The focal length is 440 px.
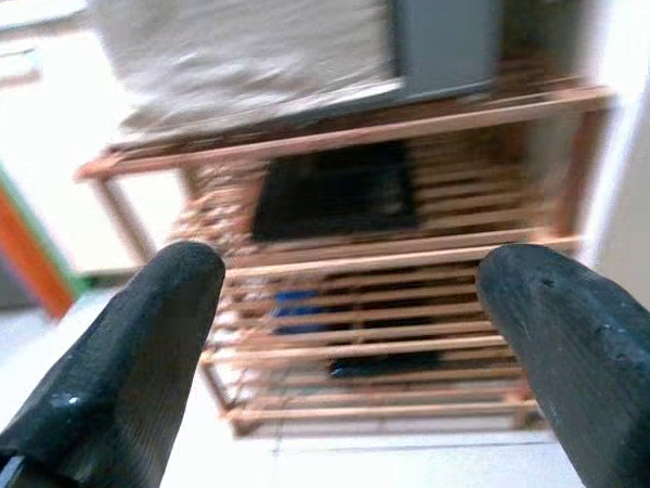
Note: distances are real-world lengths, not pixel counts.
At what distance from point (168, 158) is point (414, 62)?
287 mm

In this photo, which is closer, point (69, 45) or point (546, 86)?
point (546, 86)

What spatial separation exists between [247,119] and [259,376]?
582mm

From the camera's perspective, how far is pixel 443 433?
86.4cm

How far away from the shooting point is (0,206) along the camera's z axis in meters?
1.107

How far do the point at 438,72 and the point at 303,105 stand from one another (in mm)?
143

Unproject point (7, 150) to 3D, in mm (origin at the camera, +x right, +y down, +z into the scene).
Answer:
(-802, -237, 1080)

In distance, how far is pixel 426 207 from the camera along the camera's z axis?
65.8cm

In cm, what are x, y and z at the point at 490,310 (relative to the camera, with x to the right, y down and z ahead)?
(3.7, 1.5, 9.9)

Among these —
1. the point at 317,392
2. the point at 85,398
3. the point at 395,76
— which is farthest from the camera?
the point at 317,392

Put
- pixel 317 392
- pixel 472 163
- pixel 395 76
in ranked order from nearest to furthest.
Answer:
pixel 395 76 < pixel 472 163 < pixel 317 392

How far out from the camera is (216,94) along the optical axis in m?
0.466

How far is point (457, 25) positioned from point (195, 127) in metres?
0.293

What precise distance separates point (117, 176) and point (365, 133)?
0.970 feet

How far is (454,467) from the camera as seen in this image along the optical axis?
814 millimetres

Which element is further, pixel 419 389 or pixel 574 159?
pixel 419 389

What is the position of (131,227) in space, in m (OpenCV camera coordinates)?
(-0.261, -0.023, 0.581)

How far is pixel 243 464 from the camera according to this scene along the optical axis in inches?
34.13

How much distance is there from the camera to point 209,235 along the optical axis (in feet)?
2.411

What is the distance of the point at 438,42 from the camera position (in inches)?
16.99

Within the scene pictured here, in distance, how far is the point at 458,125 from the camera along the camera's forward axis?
0.455 meters

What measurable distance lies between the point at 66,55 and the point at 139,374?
109.7cm

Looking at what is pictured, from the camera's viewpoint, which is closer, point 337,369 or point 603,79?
point 603,79
